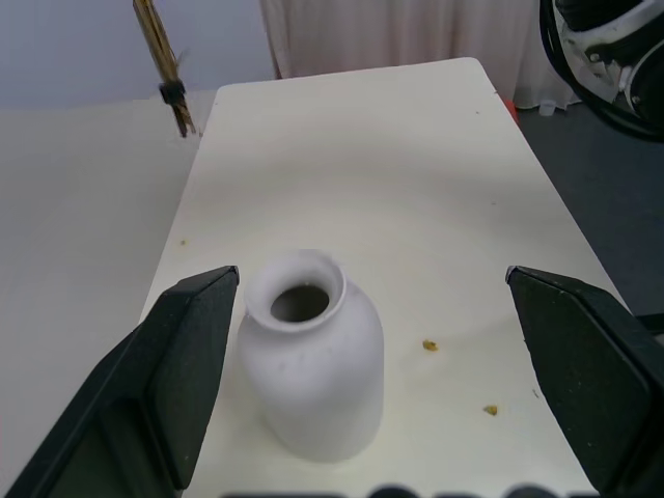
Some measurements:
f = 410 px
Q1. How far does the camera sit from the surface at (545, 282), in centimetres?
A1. 8.6 centimetres

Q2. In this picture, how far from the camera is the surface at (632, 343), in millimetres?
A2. 64 millimetres

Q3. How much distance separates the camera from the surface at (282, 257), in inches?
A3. 7.8 inches

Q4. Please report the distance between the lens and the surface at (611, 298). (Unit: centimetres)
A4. 7.5 centimetres

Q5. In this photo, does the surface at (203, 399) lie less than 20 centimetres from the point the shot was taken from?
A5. Yes

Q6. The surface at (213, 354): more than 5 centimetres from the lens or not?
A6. Yes

